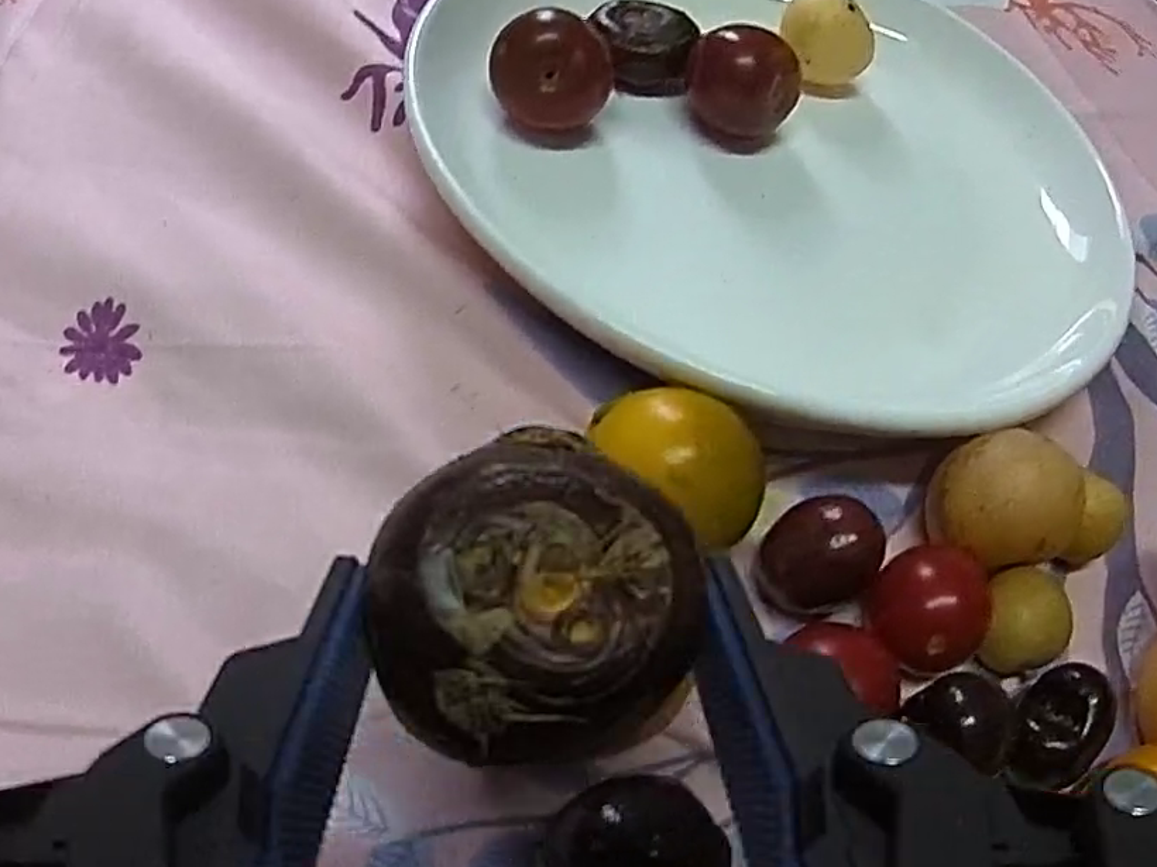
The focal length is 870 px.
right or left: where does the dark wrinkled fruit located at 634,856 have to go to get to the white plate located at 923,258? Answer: right
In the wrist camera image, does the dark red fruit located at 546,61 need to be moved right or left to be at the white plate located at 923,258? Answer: right
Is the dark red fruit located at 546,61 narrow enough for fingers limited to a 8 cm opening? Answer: yes
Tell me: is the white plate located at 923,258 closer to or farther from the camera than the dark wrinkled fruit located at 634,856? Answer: farther
